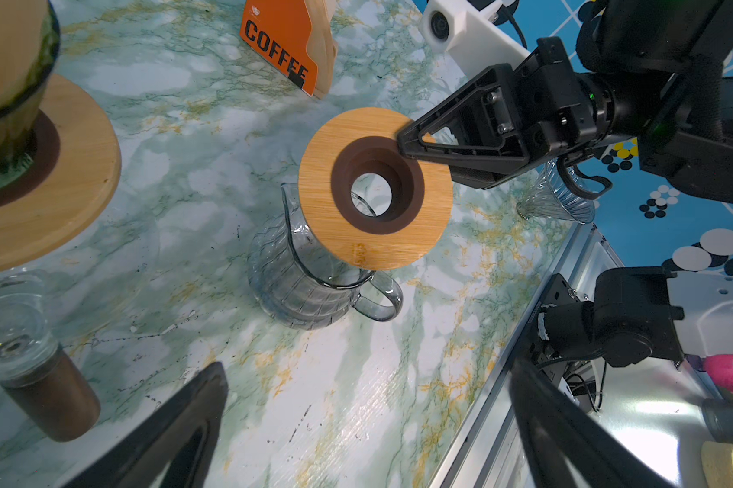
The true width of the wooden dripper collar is 10.1 centimeters.
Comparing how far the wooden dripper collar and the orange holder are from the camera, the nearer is the wooden dripper collar.
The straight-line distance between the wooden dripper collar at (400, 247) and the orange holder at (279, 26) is 29.5 centimeters.
